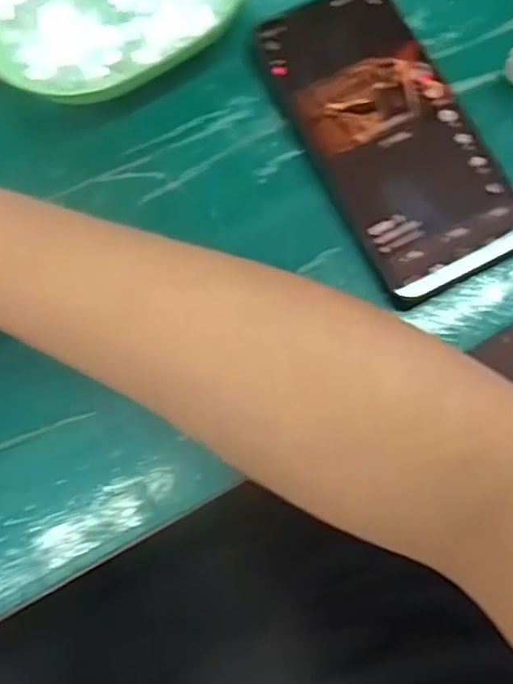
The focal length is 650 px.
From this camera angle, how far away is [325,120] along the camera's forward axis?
0.305 m

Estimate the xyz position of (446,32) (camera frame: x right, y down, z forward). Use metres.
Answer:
(0.101, -0.164, 0.321)

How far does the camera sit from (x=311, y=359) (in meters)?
0.219

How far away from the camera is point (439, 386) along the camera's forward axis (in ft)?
0.721

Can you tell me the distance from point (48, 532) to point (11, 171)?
0.170 meters

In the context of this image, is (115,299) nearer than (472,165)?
Yes

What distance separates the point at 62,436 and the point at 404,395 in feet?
0.516

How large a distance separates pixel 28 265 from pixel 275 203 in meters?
0.134

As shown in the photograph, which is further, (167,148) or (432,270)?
(167,148)

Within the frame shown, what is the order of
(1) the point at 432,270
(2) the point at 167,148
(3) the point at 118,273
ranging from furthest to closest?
1. (2) the point at 167,148
2. (1) the point at 432,270
3. (3) the point at 118,273

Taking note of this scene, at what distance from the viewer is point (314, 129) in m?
0.305

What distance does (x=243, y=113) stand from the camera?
0.322 meters

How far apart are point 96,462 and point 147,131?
16.3cm

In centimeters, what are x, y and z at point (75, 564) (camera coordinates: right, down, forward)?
(-7.5, 9.1, 29.1)

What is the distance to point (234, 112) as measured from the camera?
1.059ft

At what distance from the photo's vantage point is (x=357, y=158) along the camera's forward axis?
0.984 feet

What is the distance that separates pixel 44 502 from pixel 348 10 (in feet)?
0.907

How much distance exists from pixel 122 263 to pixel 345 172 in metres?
0.132

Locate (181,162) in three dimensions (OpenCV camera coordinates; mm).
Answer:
(-37, -90, 318)

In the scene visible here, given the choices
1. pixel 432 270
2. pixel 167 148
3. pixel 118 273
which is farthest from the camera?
pixel 167 148

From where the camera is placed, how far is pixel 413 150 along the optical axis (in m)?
0.300

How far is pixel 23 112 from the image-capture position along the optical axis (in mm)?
330

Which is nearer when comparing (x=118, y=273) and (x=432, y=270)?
(x=118, y=273)
